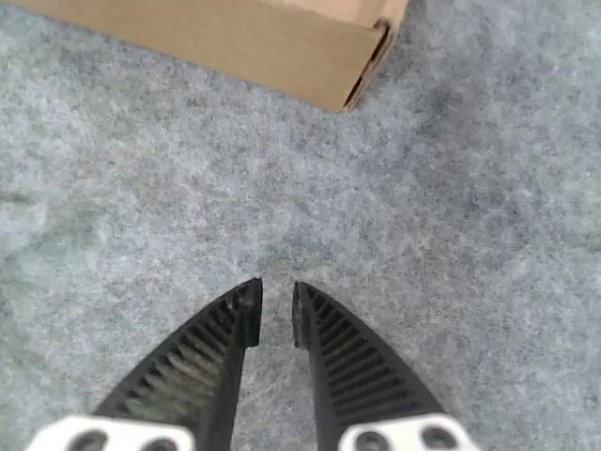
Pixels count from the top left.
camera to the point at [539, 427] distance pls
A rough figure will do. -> 16 centimetres.
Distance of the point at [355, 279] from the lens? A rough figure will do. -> 16 centimetres or so.
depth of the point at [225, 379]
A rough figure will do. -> The point at [225, 379] sits about 9 centimetres away.
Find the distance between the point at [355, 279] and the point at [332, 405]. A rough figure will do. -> My estimate is 8 centimetres.
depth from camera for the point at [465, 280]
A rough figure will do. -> Maybe 16 centimetres.
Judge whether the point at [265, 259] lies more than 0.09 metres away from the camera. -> Yes.
